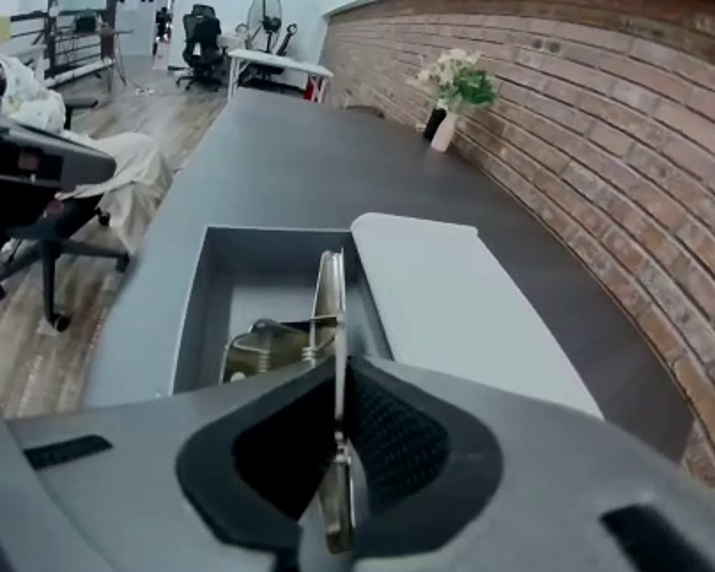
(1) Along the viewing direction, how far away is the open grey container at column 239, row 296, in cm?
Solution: 21.7
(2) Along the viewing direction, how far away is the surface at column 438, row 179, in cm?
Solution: 57.1
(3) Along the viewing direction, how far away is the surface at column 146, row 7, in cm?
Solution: 246.6
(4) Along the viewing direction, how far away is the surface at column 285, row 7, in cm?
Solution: 270.9
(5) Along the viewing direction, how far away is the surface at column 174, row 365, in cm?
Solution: 12.0
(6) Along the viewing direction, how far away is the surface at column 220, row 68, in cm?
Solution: 278.9
